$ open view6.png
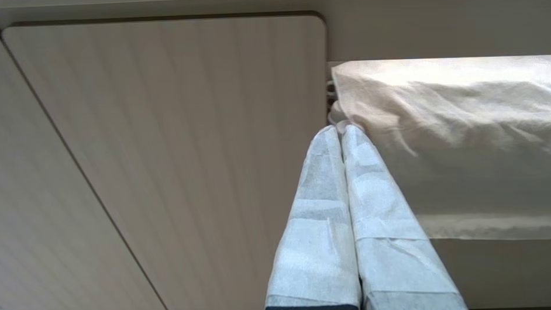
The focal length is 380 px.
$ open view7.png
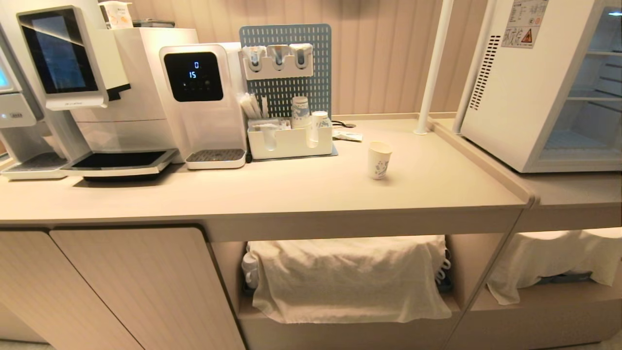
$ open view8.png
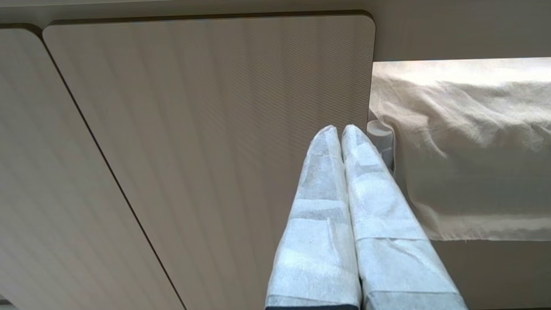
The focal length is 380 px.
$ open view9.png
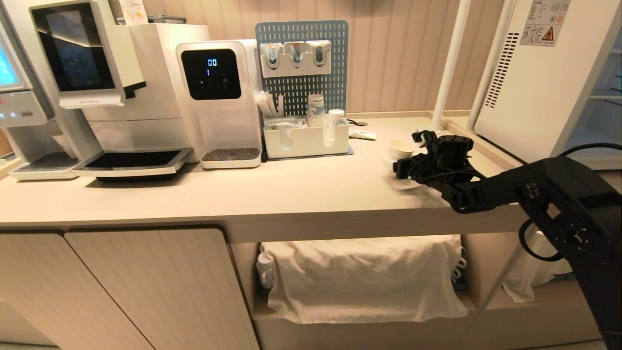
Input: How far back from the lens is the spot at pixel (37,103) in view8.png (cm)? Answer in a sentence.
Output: The spot at pixel (37,103) in view8.png appears at a camera distance of 56.8 cm.
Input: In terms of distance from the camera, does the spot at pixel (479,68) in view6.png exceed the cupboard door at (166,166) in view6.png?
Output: yes
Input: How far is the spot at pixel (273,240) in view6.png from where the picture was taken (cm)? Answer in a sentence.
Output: The depth of the spot at pixel (273,240) in view6.png is 78.6 cm.
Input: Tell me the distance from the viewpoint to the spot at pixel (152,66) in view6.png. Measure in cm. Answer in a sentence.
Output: In camera coordinates, the spot at pixel (152,66) in view6.png has a depth of 52.7 cm.
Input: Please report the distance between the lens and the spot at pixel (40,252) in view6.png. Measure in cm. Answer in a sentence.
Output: Along the camera's viewing axis, the spot at pixel (40,252) in view6.png is 86.6 cm out.
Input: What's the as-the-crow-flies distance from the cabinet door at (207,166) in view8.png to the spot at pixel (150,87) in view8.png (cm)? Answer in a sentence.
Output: The direct distance between the cabinet door at (207,166) in view8.png and the spot at pixel (150,87) in view8.png works out to 16.0 cm.
